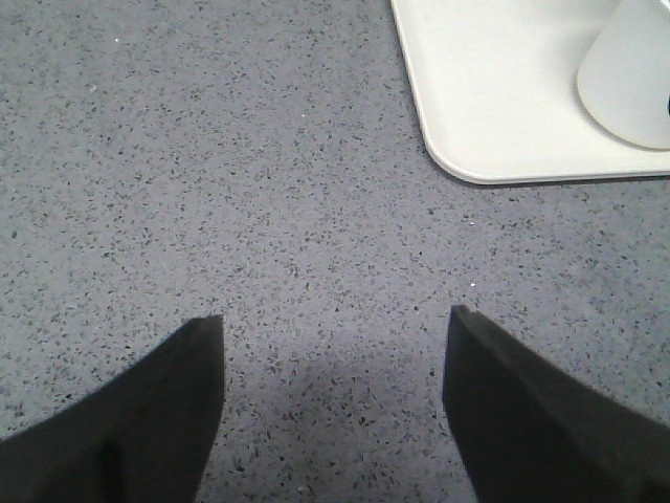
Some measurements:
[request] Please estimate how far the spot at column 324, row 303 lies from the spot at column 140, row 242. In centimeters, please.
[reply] 10 cm
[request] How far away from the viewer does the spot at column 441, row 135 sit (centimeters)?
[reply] 32 cm
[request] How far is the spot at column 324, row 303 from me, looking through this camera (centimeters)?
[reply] 26 cm
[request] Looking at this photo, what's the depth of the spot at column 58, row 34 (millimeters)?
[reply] 332 mm
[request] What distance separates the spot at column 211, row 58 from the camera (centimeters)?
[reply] 33 cm
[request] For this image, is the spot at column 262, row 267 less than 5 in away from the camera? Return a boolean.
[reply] false
